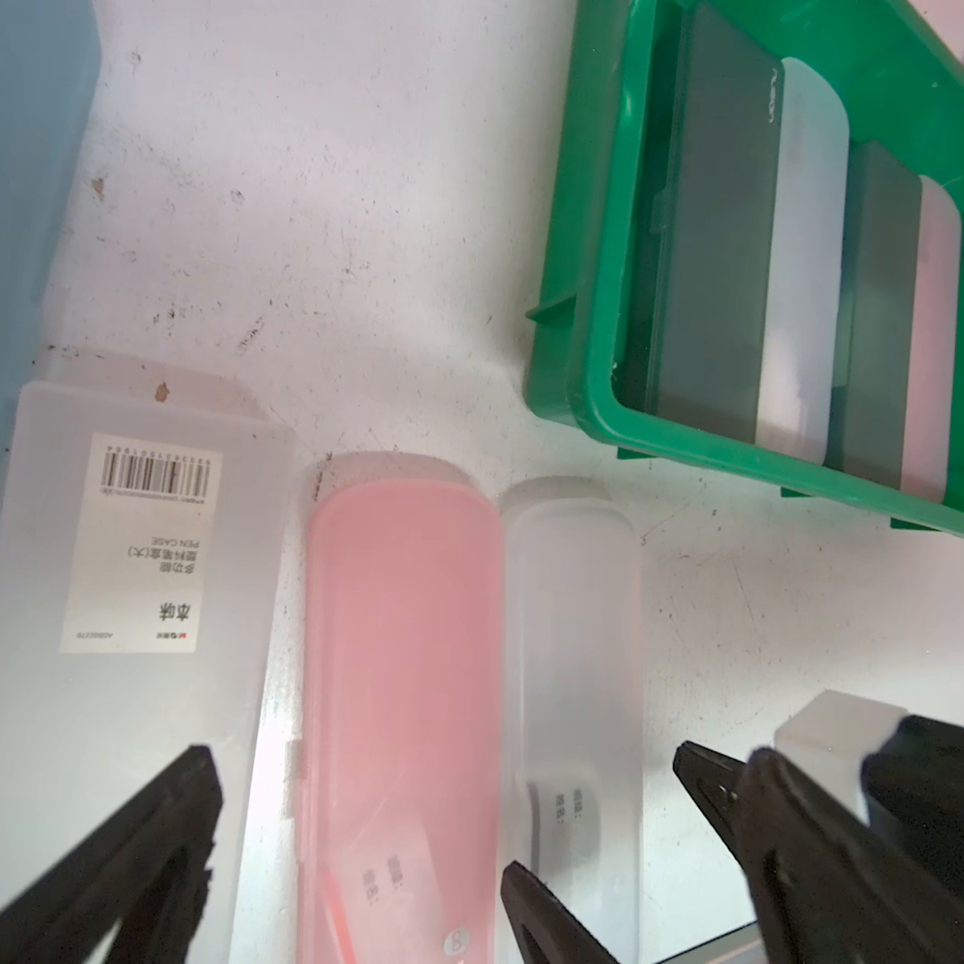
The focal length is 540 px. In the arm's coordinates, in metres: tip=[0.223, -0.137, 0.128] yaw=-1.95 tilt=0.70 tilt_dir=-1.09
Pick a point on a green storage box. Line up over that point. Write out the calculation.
Green storage box: pixel (915, 102)
Where the gripper would land: (328, 638)
Error right in the image ≈ 0.333 m
Error up in the image ≈ 0.266 m
Image right, in the arm's axes = (cos(yaw), sin(yaw)) = (cos(-1.95), sin(-1.95)) = (-0.370, -0.929)
Image up, in the arm's axes = (-sin(yaw), cos(yaw)) = (0.929, -0.370)
Move = error right * image right + error up * image up = 0.333 * (-0.370, -0.929) + 0.266 * (0.929, -0.370) = (0.124, -0.408) m
Target = tip + move = (0.223, -0.137) + (0.124, -0.408) = (0.347, -0.545) m
Distance to move = sqrt(0.124^2 + (-0.408)^2) = 0.426 m
Lined up before moving (within 0.02 m)? 0.426 >= 0.02, so no
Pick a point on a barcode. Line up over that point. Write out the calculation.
Barcode: pixel (132, 473)
Where the gripper would land: (328, 638)
Error right in the image ≈ -0.059 m
Error up in the image ≈ 0.053 m
Image right, in the arm's axes = (cos(yaw), sin(yaw)) = (cos(-1.95), sin(-1.95)) = (-0.370, -0.929)
Image up, in the arm's axes = (-sin(yaw), cos(yaw)) = (0.929, -0.370)
Move = error right * image right + error up * image up = -0.059 * (-0.370, -0.929) + 0.053 * (0.929, -0.370) = (0.071, 0.035) m
Target = tip + move = (0.223, -0.137) + (0.071, 0.035) = (0.294, -0.102) m
Distance to move = sqrt(0.071^2 + 0.035^2) = 0.079 m
Lined up before moving (within 0.02 m)? 0.079 >= 0.02, so no
